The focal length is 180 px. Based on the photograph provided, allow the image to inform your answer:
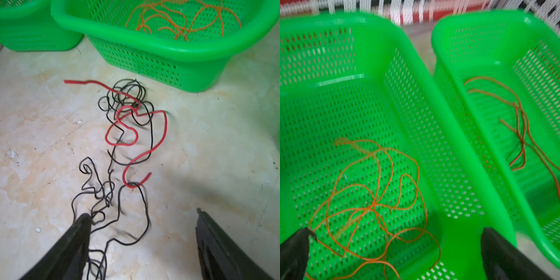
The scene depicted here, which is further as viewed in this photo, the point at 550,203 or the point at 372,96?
the point at 550,203

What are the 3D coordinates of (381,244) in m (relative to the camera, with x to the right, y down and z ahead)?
(-0.053, 0.133, 0.240)

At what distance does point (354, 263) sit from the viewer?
0.222m

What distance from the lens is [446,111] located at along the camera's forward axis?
0.237 m

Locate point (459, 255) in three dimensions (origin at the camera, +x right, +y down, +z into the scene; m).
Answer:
(0.047, 0.135, 0.235)

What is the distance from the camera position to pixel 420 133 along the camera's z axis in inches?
10.77

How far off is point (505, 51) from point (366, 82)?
0.318 metres

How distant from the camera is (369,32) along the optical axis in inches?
10.39

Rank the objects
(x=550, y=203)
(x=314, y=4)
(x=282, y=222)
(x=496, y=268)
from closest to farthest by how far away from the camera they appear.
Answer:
(x=496, y=268) < (x=282, y=222) < (x=314, y=4) < (x=550, y=203)

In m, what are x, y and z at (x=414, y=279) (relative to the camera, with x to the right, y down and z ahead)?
(-0.008, 0.163, 0.227)

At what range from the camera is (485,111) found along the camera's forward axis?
384mm

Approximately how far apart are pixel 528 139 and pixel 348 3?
17.22 inches

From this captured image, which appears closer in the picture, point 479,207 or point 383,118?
point 479,207

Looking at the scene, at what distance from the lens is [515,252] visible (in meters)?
0.080

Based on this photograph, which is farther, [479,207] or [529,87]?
[529,87]

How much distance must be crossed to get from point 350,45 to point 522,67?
367 millimetres

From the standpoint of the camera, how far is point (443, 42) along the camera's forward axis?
31.4 cm

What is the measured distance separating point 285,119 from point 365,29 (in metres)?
0.178

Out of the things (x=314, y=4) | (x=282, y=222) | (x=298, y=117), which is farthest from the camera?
(x=314, y=4)

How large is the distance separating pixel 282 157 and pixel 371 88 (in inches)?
6.97

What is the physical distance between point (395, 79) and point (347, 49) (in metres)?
0.089

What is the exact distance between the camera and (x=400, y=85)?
28.3cm

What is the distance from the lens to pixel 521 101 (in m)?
0.423
